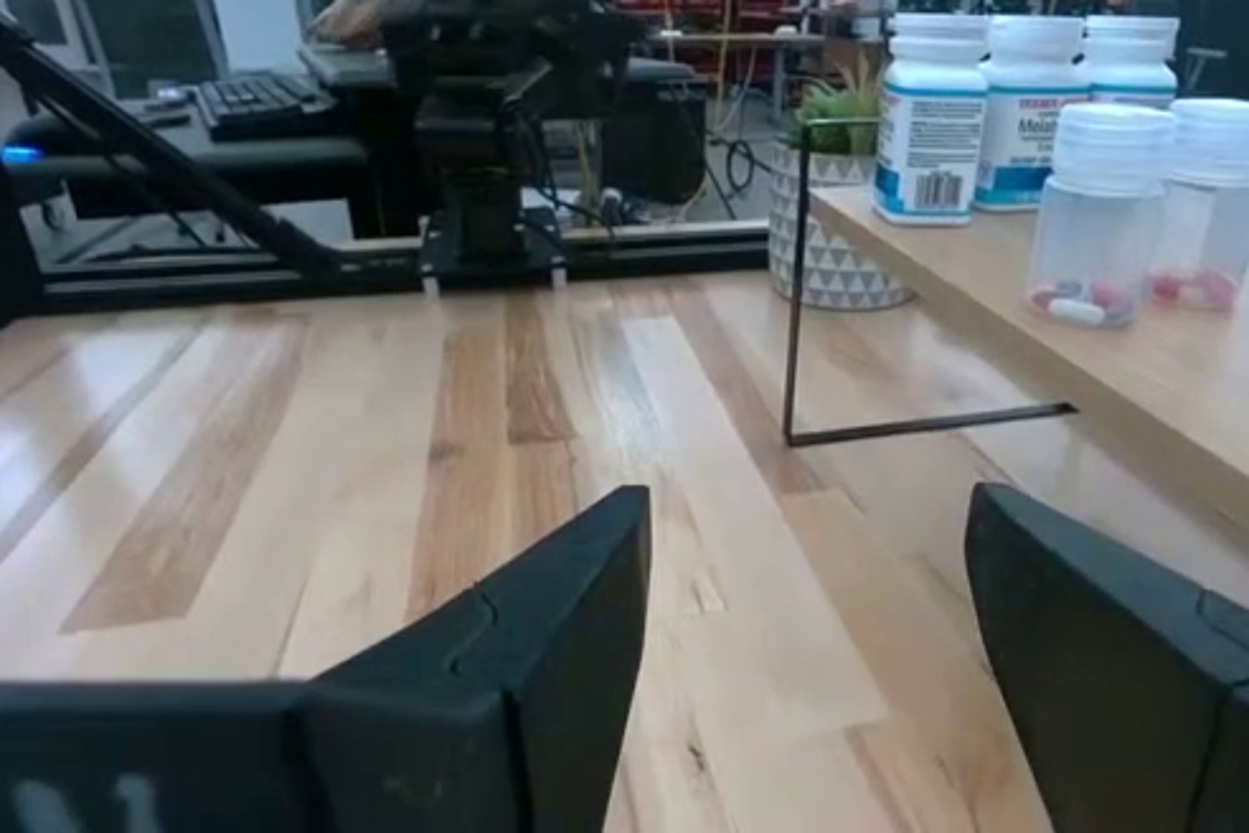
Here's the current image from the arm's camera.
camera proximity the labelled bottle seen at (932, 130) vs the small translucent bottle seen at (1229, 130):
the small translucent bottle
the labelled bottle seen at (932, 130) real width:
4.1 cm
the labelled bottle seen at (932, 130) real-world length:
7.4 cm
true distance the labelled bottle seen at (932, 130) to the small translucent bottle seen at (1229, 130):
11.7 cm
